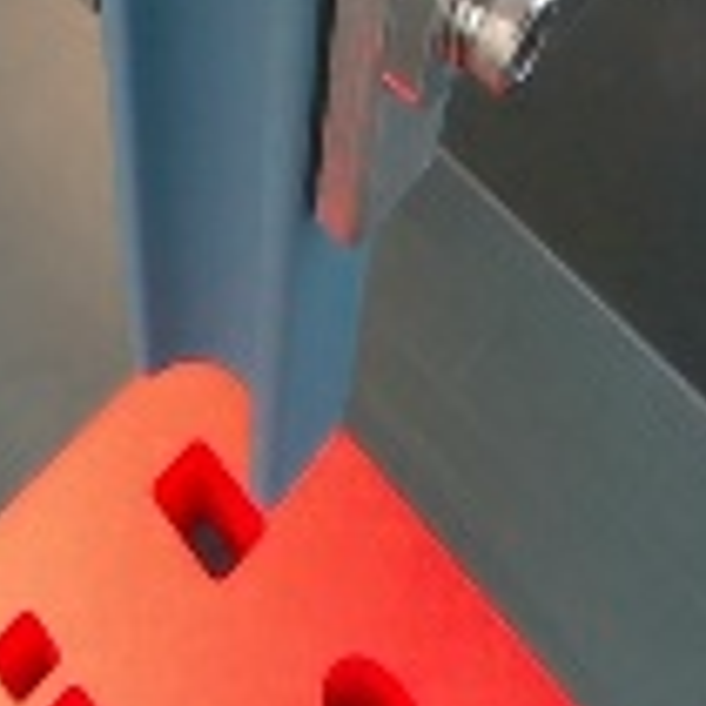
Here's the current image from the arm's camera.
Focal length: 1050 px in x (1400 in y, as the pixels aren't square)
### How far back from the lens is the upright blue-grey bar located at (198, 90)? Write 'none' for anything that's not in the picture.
15.4 cm

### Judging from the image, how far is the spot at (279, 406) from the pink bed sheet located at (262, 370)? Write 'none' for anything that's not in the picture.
none

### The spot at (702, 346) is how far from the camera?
42.5 cm

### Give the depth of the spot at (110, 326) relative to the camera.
42.5 cm

